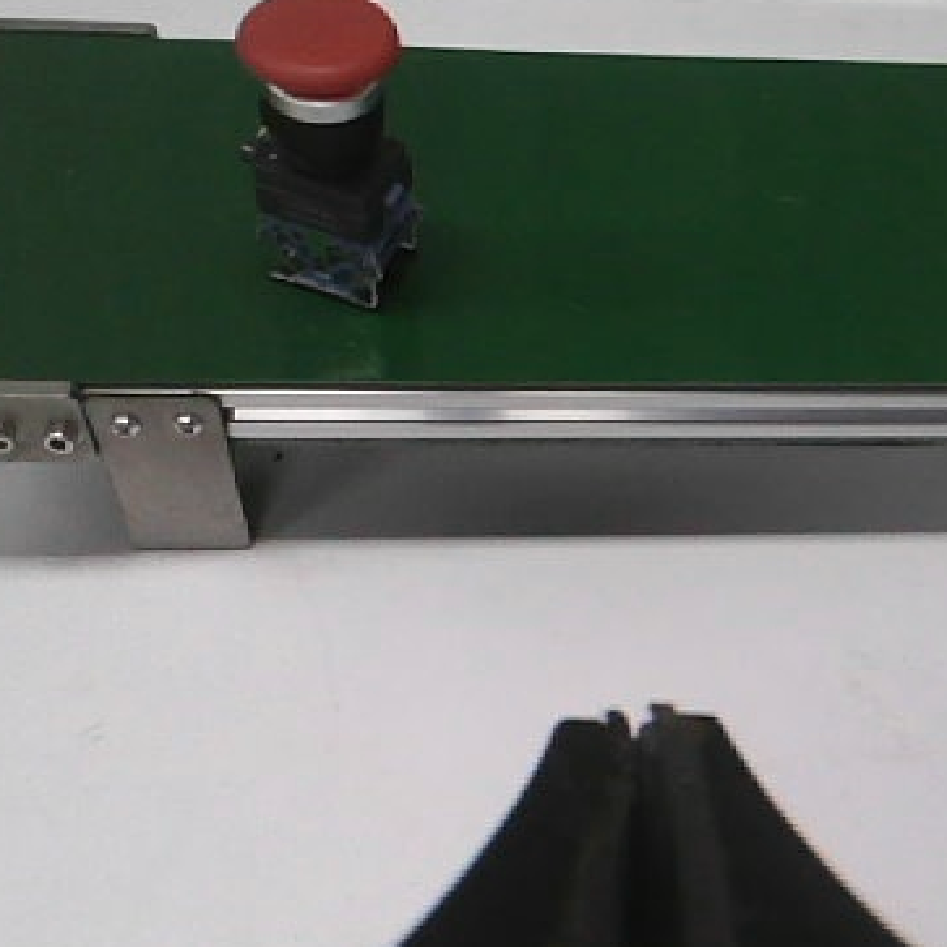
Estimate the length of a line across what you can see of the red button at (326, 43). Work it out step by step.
Real size ≈ 3.7 cm
Opposite edges: (236, 43), (397, 43)
Size in the image = 397 - 236 = 161 px
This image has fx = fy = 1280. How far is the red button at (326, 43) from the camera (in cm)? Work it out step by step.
Depth = focal length × real size / size in the image = 1280 × 3.7 / 161 = 29.4 cm
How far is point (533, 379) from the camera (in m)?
0.34
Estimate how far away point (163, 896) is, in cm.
32.2
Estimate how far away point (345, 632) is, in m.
0.37
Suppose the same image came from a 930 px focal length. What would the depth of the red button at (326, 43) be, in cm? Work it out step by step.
Depth = focal length × real size / size in the image = 930 × 3.7 / 161 = 21.4 cm
